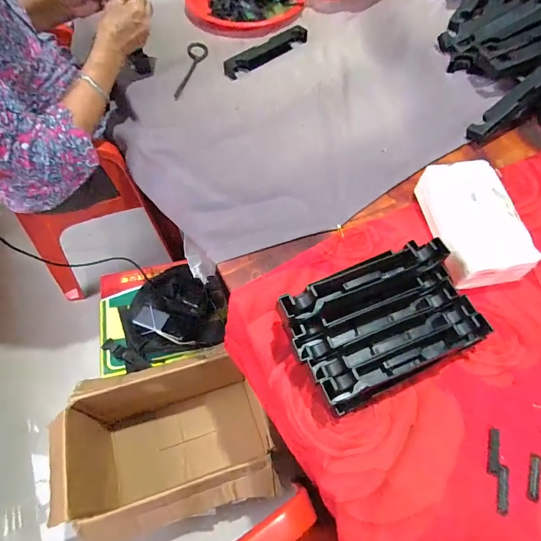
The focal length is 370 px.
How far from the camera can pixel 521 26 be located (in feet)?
2.29

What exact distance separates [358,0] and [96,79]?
66.9 centimetres

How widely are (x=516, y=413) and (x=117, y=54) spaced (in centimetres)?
78.1

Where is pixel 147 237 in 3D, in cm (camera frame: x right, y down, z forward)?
(-40.0, -10.6, 119.2)

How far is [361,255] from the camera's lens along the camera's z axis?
1.649 feet

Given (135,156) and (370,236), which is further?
(135,156)

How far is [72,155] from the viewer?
1.938 feet

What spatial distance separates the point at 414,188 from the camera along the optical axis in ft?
1.82

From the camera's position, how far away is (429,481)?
0.38 metres

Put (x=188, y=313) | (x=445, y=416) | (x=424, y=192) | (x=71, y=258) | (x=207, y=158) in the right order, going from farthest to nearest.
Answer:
1. (x=71, y=258)
2. (x=188, y=313)
3. (x=207, y=158)
4. (x=424, y=192)
5. (x=445, y=416)

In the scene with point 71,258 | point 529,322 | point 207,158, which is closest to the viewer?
point 529,322

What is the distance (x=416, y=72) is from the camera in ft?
2.36

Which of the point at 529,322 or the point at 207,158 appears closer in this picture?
the point at 529,322

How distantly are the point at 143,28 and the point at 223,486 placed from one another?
832mm

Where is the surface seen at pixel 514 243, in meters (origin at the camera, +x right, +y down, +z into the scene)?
(0.303, -0.033, 0.457)

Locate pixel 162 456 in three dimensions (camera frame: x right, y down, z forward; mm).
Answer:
(-262, 449, 888)

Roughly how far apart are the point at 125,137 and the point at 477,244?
0.59 m

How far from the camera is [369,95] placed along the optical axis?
2.202 ft

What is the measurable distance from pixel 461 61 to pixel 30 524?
5.108ft

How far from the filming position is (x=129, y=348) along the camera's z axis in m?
0.85

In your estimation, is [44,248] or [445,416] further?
[44,248]

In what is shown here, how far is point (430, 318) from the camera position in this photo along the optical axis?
0.42m

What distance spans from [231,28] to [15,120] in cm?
50.8
